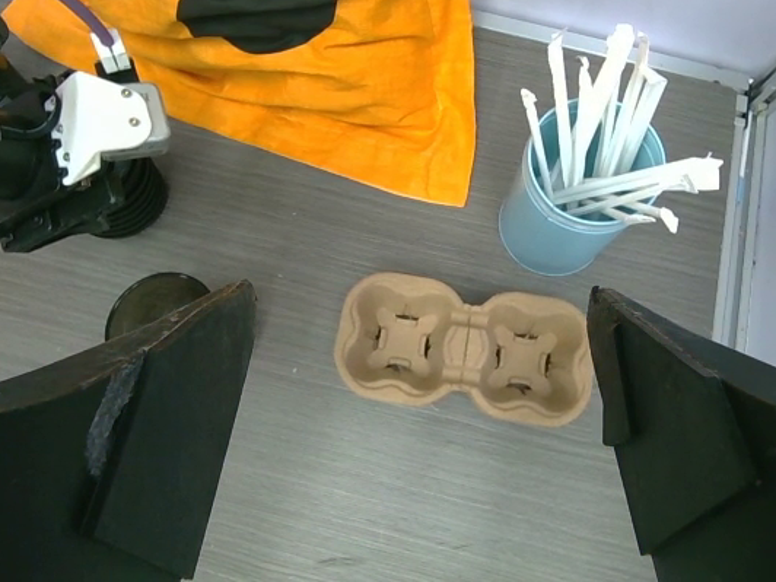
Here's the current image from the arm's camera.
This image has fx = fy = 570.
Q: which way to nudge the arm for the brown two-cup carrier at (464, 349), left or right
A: right
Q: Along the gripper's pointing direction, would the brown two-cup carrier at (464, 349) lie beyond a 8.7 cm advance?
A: yes
